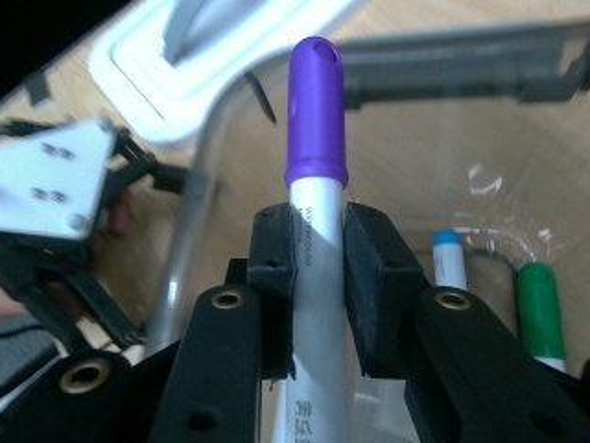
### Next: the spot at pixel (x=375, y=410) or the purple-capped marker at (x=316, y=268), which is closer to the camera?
purple-capped marker at (x=316, y=268)

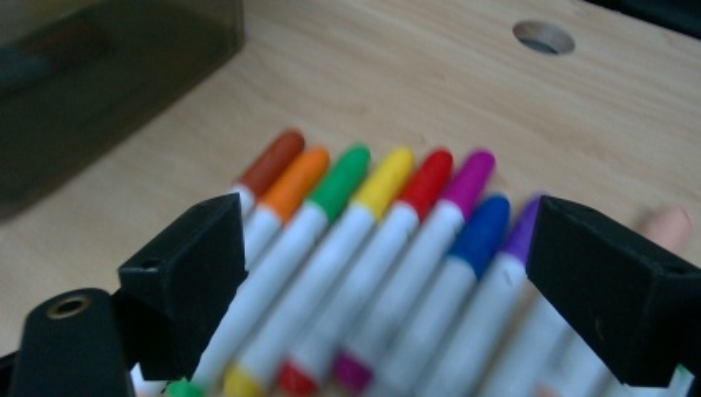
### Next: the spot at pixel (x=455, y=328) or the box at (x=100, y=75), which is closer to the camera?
spot at pixel (x=455, y=328)

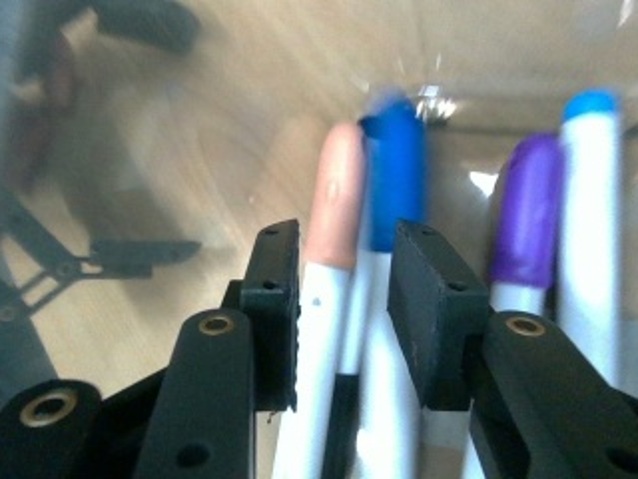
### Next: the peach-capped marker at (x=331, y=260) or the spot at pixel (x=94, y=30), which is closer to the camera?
peach-capped marker at (x=331, y=260)

